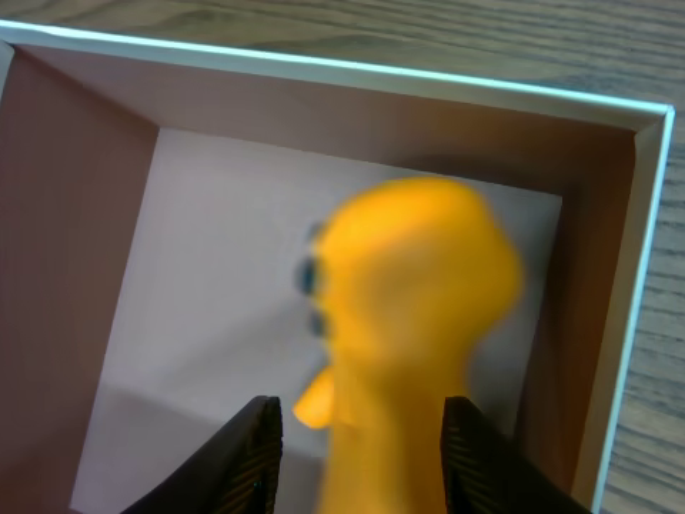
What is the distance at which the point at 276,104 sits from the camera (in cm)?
15.1

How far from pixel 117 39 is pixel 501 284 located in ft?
0.434

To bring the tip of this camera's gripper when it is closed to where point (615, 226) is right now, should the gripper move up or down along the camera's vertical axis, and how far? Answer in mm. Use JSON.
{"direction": "up", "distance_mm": 42}

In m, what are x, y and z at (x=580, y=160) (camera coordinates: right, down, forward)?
(0.070, -0.028, 0.134)

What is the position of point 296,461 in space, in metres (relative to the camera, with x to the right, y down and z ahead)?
(-0.020, 0.088, 0.198)

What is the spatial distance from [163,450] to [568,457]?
0.574 feet

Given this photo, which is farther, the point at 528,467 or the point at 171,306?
the point at 171,306

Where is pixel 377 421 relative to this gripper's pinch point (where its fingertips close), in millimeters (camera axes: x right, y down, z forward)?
(8, 13, 38)

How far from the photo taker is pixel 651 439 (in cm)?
17.1

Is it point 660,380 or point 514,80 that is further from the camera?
point 514,80

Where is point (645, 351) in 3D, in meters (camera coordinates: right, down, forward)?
(0.116, 0.036, 0.173)

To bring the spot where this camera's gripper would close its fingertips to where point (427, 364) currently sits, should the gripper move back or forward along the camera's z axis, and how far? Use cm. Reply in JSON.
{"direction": "forward", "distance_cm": 4.0}

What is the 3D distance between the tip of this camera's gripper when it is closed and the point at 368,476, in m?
0.046

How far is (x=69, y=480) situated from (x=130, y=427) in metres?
0.039

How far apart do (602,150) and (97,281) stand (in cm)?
20.4

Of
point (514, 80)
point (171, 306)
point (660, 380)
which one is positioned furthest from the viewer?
point (171, 306)

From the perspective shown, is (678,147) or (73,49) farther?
(678,147)

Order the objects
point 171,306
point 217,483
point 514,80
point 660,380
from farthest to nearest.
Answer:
1. point 171,306
2. point 514,80
3. point 660,380
4. point 217,483

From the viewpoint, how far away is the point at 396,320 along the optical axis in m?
0.135

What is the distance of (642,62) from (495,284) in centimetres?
12.1

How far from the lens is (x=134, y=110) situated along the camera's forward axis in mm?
204

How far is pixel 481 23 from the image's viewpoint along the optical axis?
19.7 centimetres

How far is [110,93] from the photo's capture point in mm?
183

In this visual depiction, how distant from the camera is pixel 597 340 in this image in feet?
0.362

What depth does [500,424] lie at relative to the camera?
7.16 inches

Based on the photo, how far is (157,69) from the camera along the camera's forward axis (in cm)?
14.2

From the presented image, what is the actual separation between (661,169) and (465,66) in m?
0.121
